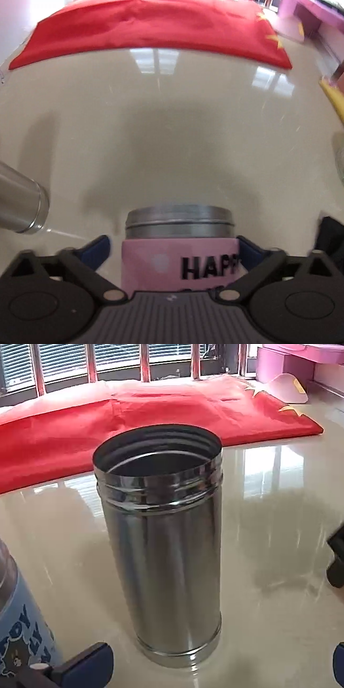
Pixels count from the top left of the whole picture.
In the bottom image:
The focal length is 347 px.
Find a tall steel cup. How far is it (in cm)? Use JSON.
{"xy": [163, 548], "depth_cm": 16.4}
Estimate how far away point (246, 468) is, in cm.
44.6
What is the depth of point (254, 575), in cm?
30.0
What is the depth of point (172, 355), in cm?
78.3
